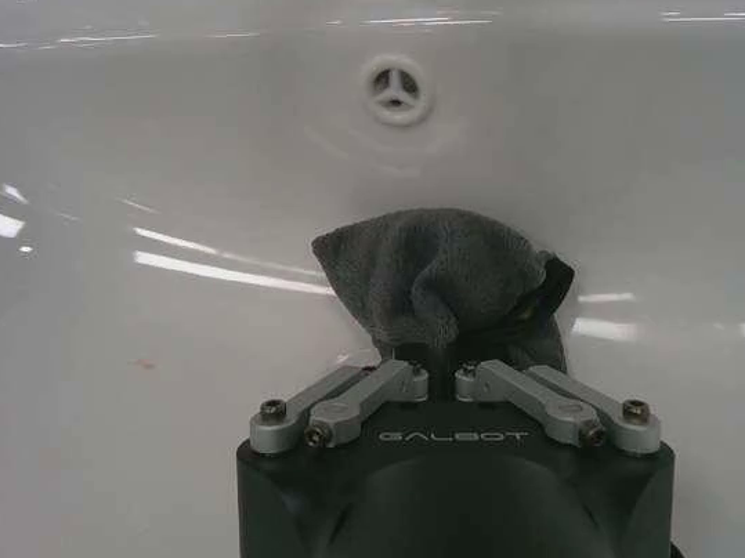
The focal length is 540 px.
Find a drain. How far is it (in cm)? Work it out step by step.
Position in the image: (397, 89)
Opposite edges: (364, 91), (431, 91)
Size in the image = 431 - 364 = 67 px
True size: about 2.6 cm
Depth = focal length * true size / size in the image = 540 * 2.6 / 67 = 21.0 cm
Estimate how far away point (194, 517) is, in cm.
21.1
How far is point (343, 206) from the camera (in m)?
0.24
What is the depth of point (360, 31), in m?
0.20
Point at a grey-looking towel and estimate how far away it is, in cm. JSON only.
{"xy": [397, 285], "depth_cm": 19.2}
